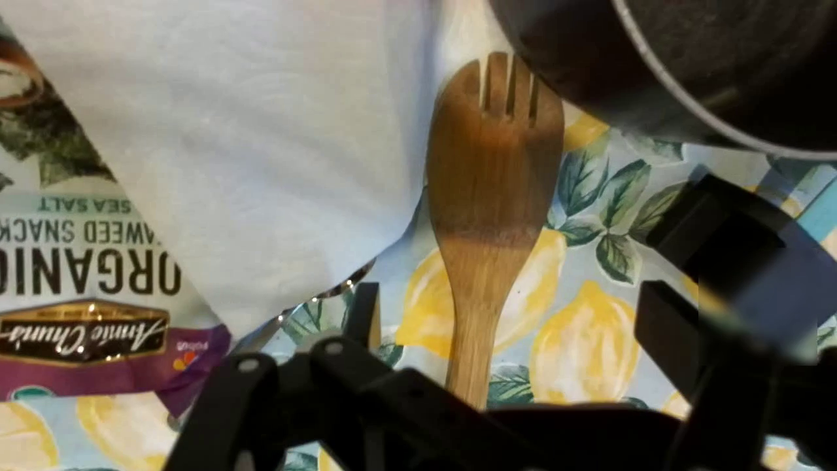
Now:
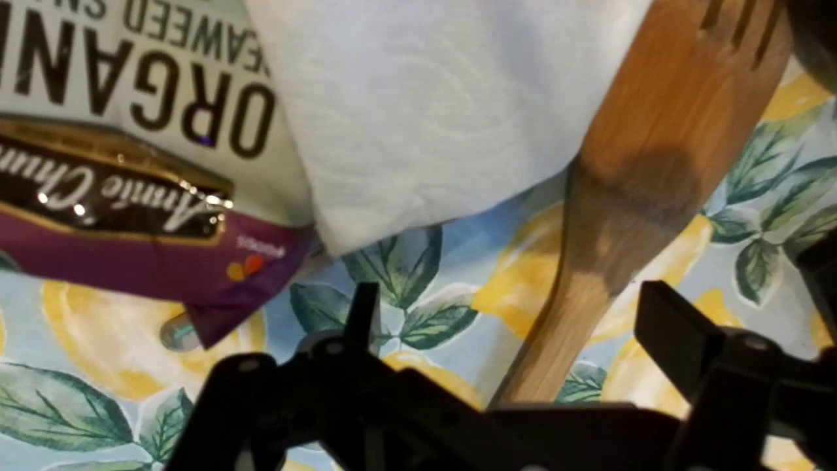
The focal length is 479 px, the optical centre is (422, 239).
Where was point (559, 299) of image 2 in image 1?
[459, 321]
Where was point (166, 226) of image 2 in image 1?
[132, 348]
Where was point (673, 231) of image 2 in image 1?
[524, 249]
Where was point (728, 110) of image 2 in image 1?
[526, 157]
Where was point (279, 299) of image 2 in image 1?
hidden
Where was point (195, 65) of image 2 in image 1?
[130, 250]
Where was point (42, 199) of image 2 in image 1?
[58, 350]
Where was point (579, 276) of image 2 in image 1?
[464, 300]
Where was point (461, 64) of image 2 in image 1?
[289, 203]
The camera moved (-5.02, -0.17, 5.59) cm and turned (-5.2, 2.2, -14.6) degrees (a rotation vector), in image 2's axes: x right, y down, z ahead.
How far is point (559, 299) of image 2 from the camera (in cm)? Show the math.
In image 1: (459, 321)
Lens distortion: small
With the camera's turn undone = (459, 321) rotated by (5.2, -2.2, 14.6) degrees = (424, 281)
Shift in x = 424 − 559 = -135 px
Pixels from centre = 424 − 422 = 2 px
Depth = (focal length × move right − pixels from centre × move ahead) ÷ shift = (479 × (-5.02) − 2 × 5.59) ÷ (-135) = (-2404.58 − 11.18) ÷ (-135) = -2415.76 ÷ (-135) = 17.9 cm
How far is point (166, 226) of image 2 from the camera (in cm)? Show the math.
In image 1: (132, 348)
Lens distortion: small
With the camera's turn undone = (132, 348) rotated by (5.2, -2.2, 14.6) degrees = (96, 226)
Shift in x = 96 − 166 = -70 px
Pixels from centre = 96 − 422 = -326 px
Depth = (focal length × move right − pixels from centre × move ahead) ÷ shift = (479 × (-5.02) − (-326) × 5.59) ÷ (-70) = (-2404.58 − (-1822.34)) ÷ (-70) = -582.24 ÷ (-70) = 8.3 cm
